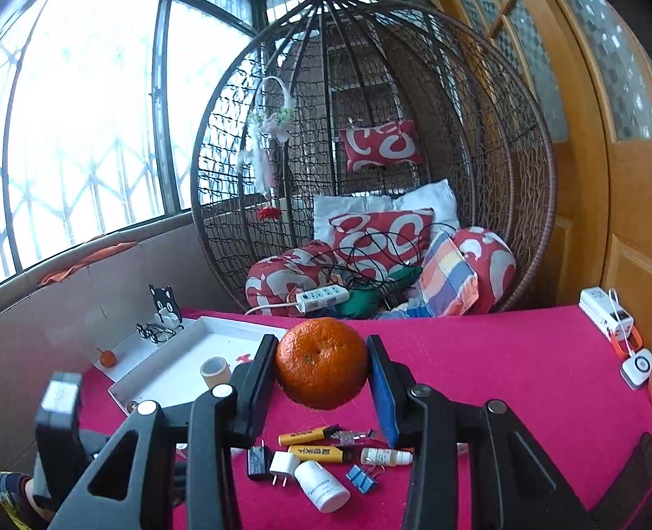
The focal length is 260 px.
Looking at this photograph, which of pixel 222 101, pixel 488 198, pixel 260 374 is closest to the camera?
pixel 260 374

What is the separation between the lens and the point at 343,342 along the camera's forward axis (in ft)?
0.328

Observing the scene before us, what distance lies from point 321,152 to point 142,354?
985 mm

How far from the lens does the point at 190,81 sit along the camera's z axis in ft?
3.173

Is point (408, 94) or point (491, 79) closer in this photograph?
point (491, 79)

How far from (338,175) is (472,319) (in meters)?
0.846

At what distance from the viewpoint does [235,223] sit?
835 millimetres

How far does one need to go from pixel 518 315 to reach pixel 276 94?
39.10 inches

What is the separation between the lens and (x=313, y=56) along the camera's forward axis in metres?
0.721

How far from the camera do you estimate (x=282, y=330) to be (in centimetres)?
48.9

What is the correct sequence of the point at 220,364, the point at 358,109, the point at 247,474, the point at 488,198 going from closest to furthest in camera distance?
the point at 247,474 → the point at 220,364 → the point at 488,198 → the point at 358,109

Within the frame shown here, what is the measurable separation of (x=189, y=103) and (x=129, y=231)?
31.88 inches

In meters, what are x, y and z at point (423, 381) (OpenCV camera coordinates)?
(0.147, 0.174, 0.347)

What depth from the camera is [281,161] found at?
985 mm

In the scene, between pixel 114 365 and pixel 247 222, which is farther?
pixel 247 222

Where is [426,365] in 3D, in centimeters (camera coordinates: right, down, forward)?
(16.4, 16.0, 38.0)

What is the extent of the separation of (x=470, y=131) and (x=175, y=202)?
114.0 centimetres

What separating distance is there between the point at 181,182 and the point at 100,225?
454mm

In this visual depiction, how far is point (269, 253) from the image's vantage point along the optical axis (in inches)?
36.32

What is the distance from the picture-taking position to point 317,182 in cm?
109.5

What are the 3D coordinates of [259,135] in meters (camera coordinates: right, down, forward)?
(-0.200, -0.395, 0.715)

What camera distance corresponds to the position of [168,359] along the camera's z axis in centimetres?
47.0

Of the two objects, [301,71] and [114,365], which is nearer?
[114,365]
